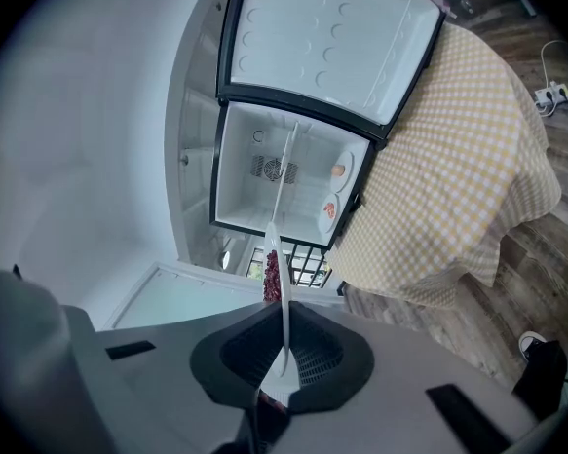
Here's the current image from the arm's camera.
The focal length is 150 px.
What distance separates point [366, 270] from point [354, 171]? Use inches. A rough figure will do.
12 in
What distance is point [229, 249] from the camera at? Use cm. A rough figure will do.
435 cm
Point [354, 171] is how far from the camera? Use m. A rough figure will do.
0.42 m
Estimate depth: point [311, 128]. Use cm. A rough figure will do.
40 cm
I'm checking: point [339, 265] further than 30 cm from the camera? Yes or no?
yes
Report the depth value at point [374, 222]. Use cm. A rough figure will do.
37 cm
